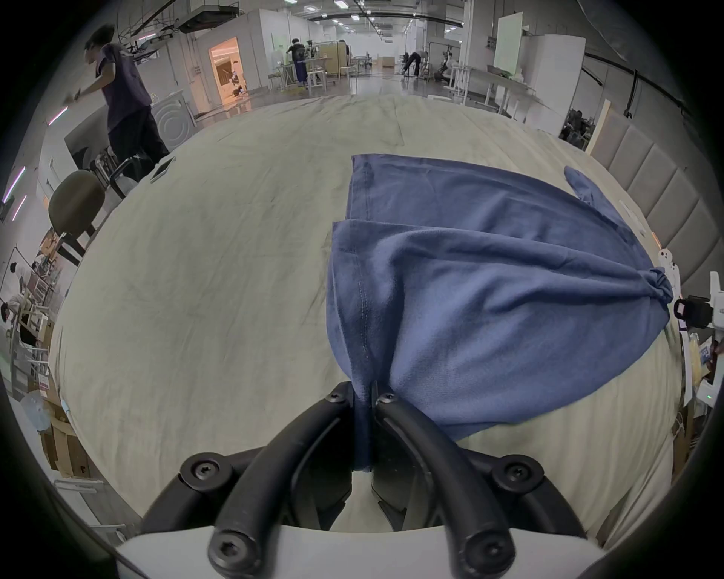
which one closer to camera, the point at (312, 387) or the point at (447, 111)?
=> point at (312, 387)
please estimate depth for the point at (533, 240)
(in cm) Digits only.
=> 16.8
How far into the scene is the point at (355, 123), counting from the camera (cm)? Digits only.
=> 37.1
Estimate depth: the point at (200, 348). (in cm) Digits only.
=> 14.5
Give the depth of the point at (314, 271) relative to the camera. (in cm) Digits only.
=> 17.9
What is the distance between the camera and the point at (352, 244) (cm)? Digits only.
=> 17.7
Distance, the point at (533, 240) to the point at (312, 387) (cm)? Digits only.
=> 23.9
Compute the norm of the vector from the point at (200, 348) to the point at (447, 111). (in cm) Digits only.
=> 79.5
